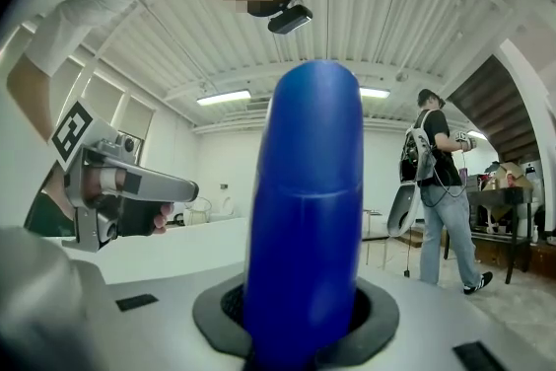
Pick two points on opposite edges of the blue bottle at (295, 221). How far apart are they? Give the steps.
Physical size ≈ 8.4 cm
Endpoints: (252, 217), (360, 227)
Size in the image = √((360 - 252)² + (227 - 217)²) = 108 px
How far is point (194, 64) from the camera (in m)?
1.629
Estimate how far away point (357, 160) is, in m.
0.109
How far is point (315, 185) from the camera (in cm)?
10.5
